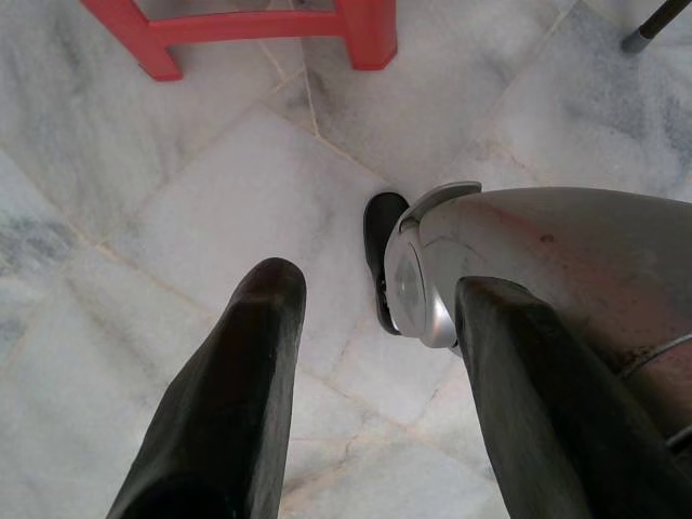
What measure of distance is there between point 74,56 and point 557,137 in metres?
0.666

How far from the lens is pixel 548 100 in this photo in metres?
0.601

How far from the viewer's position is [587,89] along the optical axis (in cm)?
59.9

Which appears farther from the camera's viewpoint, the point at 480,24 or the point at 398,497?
the point at 398,497

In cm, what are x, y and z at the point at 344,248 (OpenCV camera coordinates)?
(-0.9, -1.4, 62.2)

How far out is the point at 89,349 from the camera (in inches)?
25.58

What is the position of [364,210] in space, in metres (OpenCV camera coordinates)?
(0.019, -0.067, 0.616)

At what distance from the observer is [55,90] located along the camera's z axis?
599 mm

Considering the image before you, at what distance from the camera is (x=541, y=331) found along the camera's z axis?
2.76 inches

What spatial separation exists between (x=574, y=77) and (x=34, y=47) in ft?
2.396

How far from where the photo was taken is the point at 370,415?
2.133 feet

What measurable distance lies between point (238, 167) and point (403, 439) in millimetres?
460

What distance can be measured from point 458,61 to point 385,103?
0.372ft

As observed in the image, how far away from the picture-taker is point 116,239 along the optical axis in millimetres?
625

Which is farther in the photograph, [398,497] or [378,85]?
[398,497]

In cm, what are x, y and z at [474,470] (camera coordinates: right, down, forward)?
(18.4, 31.7, 65.8)

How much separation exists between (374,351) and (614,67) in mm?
509

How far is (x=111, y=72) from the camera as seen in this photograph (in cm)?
59.4

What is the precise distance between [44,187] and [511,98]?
0.660 metres

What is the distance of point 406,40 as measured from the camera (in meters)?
0.591
